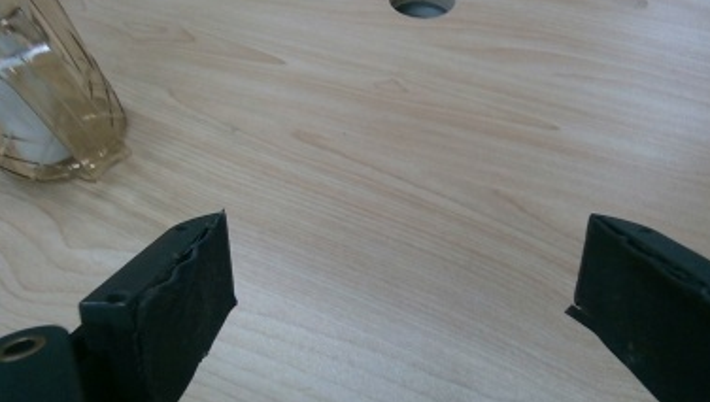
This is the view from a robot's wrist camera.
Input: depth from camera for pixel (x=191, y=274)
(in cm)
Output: 7.6 cm.
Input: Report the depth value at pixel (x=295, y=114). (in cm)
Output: 24.9 cm.
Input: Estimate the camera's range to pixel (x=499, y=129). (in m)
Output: 0.236 m.
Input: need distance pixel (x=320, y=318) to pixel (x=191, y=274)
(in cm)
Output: 11.3 cm.
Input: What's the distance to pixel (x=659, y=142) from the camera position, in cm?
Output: 22.7 cm.
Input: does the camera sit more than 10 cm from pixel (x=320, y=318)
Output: Yes.
